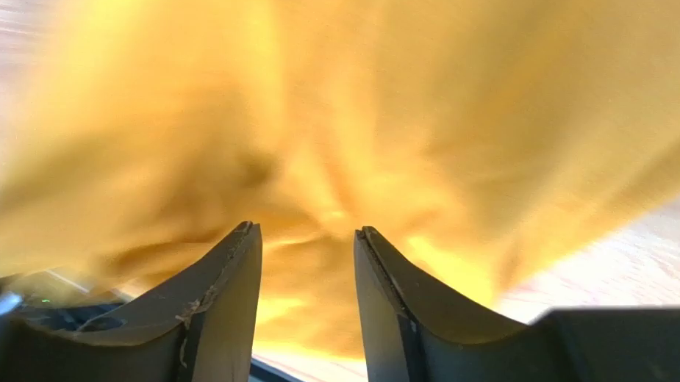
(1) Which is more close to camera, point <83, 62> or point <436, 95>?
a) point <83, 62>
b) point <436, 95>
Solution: b) point <436, 95>
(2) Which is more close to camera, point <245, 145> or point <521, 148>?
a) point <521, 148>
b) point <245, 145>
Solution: a) point <521, 148>
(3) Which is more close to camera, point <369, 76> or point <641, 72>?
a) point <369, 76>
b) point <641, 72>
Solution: b) point <641, 72>
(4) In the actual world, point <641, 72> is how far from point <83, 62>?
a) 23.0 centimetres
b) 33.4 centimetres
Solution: a) 23.0 centimetres
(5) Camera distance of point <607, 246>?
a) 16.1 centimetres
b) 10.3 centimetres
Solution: a) 16.1 centimetres
